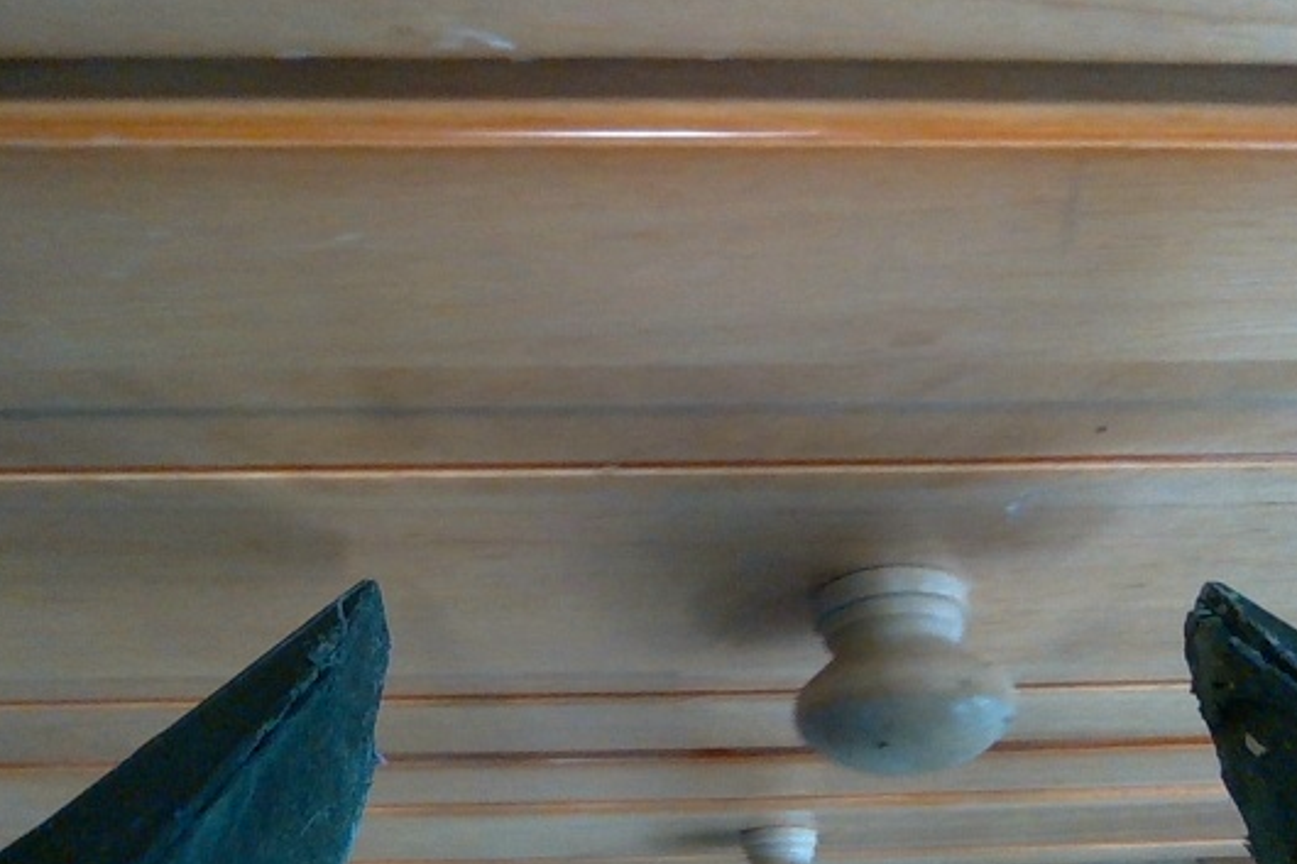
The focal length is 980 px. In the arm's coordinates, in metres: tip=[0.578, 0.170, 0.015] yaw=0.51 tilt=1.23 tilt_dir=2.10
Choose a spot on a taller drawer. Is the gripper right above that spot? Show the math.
Taller drawer: pixel (639, 522)
Spot straight below the gripper: (766, 607)
Offset right in the picture ~ -0.013 m
Offset up in the picture ~ 0.006 m
Picture right, in the arm's axes = (cos(yaw), sin(yaw)) = (cos(0.51), sin(0.51)) = (0.873, 0.488)
Picture up, in the arm's axes = (-sin(yaw), cos(yaw)) = (-0.488, 0.873)
Move = offset right * picture right + offset up * picture up = -0.013 * (0.873, 0.488) + 0.006 * (-0.488, 0.873) = (-0.014, -0.001) m
New position = tip + move = (0.578, 0.170) + (-0.014, -0.001) = (0.564, 0.169) m
Distance to move = sqrt((-0.014)**2 + (-0.001)**2) = 0.014 m
Lined up (within 0.02 m)? 0.014 < 0.02, so yes
